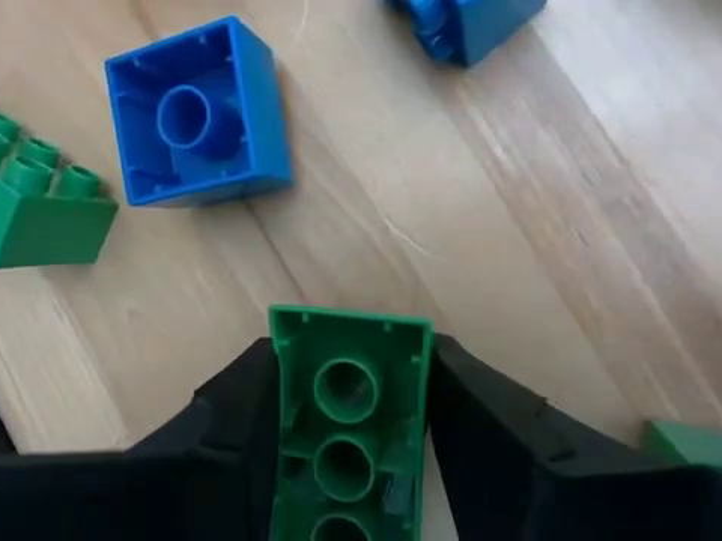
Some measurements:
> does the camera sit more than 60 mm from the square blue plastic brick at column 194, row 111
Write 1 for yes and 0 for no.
1
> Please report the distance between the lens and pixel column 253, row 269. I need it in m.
0.108
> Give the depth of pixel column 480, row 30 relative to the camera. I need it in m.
0.089
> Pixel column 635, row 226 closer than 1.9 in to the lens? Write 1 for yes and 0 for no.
0
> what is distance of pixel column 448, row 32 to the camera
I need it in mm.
89
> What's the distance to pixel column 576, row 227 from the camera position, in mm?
94
